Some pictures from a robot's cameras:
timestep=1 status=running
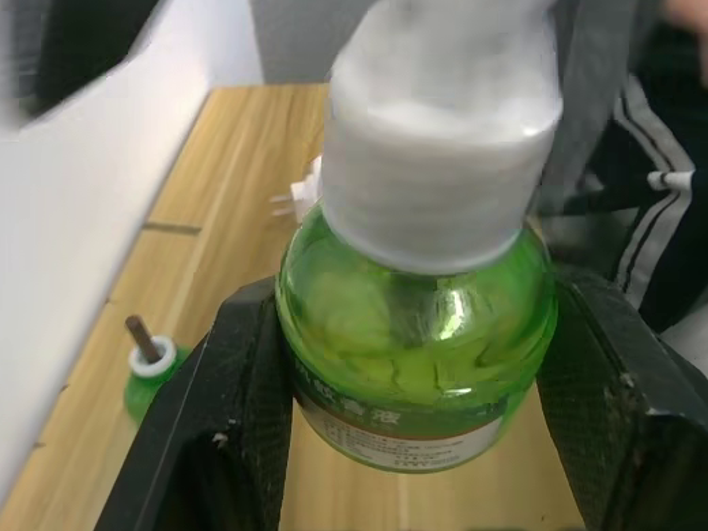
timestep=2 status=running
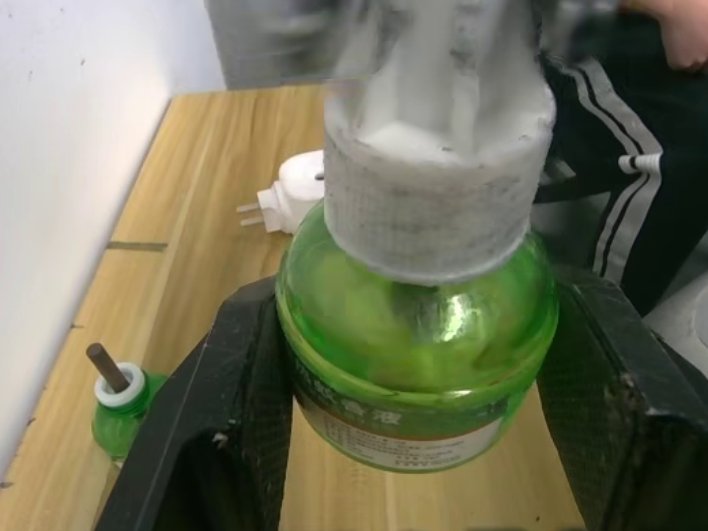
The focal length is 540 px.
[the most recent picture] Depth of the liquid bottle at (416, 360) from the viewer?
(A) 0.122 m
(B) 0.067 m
B
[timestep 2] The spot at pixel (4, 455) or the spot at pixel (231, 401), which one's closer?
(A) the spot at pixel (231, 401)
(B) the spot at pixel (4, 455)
A
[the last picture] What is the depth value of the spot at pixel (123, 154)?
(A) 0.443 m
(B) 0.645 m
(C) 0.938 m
A
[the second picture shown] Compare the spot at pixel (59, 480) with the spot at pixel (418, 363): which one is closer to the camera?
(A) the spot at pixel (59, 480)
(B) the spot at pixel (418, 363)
B
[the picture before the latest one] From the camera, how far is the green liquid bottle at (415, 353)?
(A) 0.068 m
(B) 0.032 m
A
